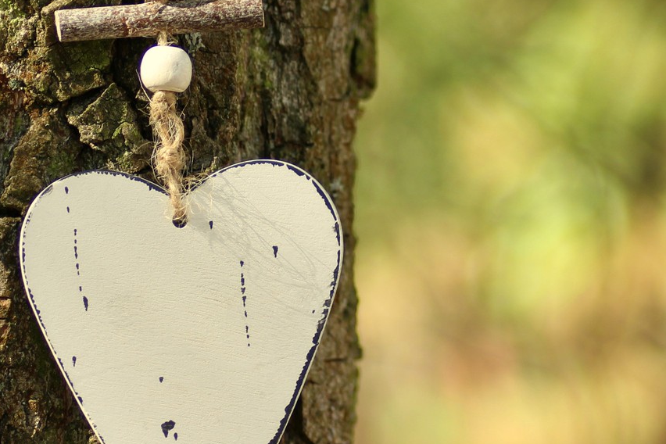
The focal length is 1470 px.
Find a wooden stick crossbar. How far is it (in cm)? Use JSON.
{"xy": [157, 19], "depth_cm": 33.6}
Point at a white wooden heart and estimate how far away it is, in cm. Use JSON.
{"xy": [184, 330], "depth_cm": 34.5}
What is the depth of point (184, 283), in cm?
34.5
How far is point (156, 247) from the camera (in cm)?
34.4
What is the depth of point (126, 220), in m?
0.342
